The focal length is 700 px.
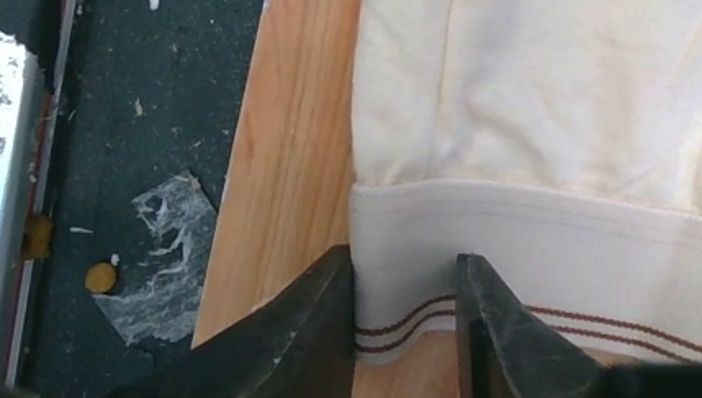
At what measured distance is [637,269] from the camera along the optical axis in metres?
0.147

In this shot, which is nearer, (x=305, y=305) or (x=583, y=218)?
(x=305, y=305)

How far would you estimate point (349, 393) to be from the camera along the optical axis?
0.442ft

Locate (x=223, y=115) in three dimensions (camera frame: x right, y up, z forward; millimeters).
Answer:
(-28, 19, 164)

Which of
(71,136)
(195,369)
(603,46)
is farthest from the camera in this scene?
(71,136)

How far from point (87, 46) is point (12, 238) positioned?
43mm

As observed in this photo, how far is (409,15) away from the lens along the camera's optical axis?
13.6cm

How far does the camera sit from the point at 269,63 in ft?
0.466

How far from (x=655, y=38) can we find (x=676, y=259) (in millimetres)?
48

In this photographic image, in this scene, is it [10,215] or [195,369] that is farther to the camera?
[10,215]

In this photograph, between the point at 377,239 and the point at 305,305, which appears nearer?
the point at 305,305

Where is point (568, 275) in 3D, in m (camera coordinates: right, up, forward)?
(0.047, -0.017, 0.149)

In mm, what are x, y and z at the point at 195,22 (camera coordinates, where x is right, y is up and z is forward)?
(-34, 39, 159)

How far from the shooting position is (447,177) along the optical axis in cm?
14.2

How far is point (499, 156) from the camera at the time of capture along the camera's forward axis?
0.142m

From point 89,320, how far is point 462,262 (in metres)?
0.092

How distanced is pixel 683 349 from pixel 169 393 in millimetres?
116

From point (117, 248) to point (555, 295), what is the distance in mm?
101

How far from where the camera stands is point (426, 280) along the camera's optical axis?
0.491ft

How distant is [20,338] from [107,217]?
34 mm

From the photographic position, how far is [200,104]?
0.535 ft

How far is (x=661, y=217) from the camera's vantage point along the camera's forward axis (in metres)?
0.144

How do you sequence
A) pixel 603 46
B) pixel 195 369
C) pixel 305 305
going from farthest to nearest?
pixel 603 46 → pixel 305 305 → pixel 195 369
